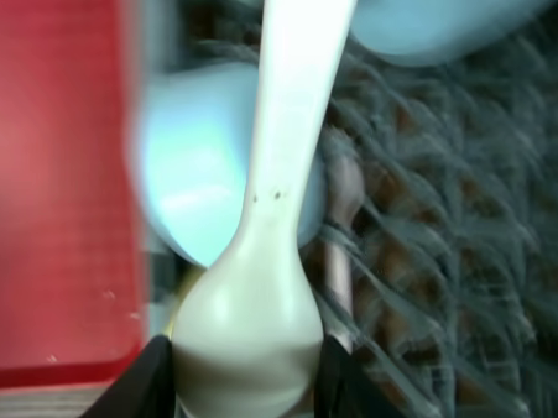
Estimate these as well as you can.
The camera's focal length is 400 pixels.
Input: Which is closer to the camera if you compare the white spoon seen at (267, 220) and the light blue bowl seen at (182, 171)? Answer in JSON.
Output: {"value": "white spoon"}
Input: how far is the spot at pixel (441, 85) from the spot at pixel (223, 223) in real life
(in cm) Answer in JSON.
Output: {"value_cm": 20.8}
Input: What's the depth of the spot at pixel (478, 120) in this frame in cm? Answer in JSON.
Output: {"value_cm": 30.8}
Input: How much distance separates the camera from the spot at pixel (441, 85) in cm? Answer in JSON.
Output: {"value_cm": 30.4}
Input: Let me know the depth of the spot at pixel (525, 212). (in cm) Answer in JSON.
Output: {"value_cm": 31.4}
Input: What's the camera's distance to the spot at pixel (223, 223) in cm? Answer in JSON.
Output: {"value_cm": 19.1}
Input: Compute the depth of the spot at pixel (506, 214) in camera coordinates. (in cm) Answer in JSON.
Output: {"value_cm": 31.3}
